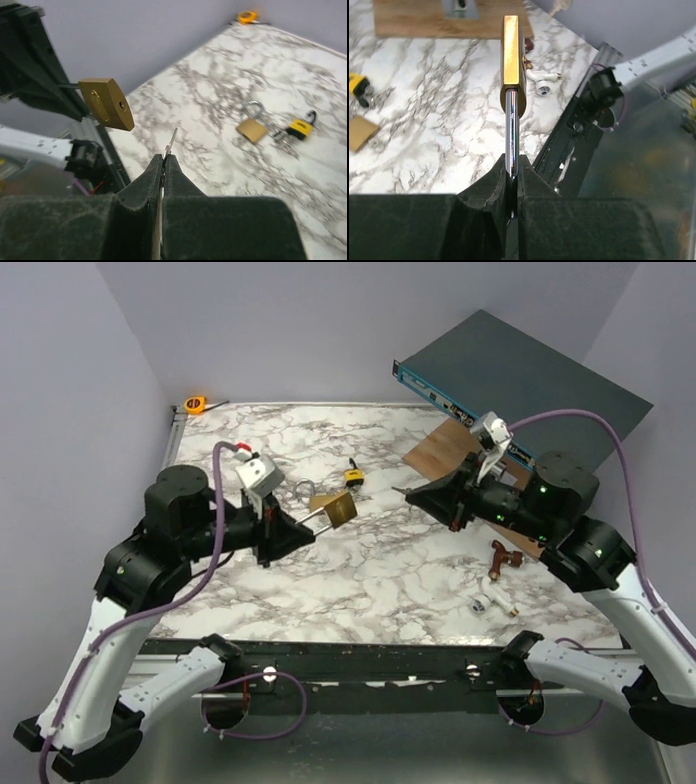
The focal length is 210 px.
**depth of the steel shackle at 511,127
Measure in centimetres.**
11.4

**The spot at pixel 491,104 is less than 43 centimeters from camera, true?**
No

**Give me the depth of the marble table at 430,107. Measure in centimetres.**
51.0

